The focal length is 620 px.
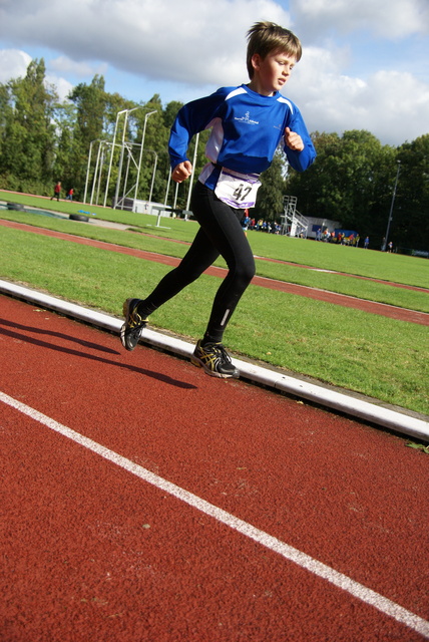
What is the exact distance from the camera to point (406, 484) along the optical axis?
11.2 ft

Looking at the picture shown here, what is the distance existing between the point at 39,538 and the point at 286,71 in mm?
3472

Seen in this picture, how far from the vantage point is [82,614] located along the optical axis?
6.38 ft

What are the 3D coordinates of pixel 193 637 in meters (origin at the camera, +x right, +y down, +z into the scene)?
(-0.06, 0.97, 1.91)

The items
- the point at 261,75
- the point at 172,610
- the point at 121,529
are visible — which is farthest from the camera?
the point at 261,75

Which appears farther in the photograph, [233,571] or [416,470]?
[416,470]

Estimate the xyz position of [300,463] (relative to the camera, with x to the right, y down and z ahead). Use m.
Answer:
(0.48, 0.80, 3.46)

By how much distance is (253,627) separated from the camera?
199 cm

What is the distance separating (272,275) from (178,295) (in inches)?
251

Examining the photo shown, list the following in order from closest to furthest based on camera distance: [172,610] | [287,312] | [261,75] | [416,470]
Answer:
1. [172,610]
2. [416,470]
3. [261,75]
4. [287,312]

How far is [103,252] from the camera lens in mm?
14359

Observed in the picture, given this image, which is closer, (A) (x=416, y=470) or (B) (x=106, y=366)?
(A) (x=416, y=470)

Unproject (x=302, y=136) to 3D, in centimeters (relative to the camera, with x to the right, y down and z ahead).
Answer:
(65, -136, 459)

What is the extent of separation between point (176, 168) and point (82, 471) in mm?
2410

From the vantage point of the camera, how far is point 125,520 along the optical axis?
2.55 m

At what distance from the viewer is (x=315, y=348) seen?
21.4 ft

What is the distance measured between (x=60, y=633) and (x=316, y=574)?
98 centimetres

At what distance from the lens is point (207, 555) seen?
2.37m

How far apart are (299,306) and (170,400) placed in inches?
230

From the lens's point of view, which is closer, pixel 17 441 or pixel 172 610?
pixel 172 610

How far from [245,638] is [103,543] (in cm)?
68

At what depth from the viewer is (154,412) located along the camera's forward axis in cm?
397

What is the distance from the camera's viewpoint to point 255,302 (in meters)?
9.61
